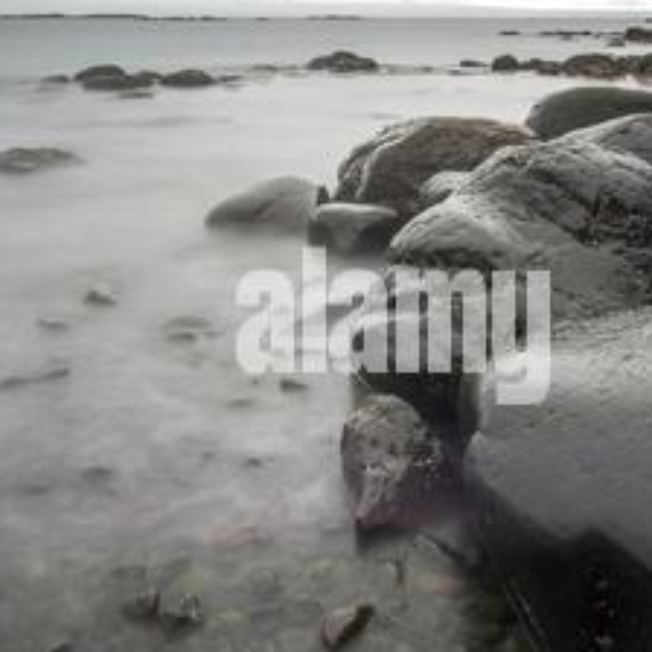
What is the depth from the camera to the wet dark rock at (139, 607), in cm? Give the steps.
Edges: (122, 606), (160, 606)
True span parallel to the image plane ≈ 12.6 cm
Span in the image = 160 − 122 = 38 px
Focal length ≈ 910 px
Depth = focal length × true span ÷ span in the image = 910 × 12.6 ÷ 38 = 301.7 cm
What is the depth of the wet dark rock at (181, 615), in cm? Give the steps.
Edges: (158, 613), (204, 613)
True span parallel to the image plane ≈ 15.0 cm
Span in the image = 204 − 158 = 46 px
Depth = focal length × true span ÷ span in the image = 910 × 15.0 ÷ 46 = 296.7 cm
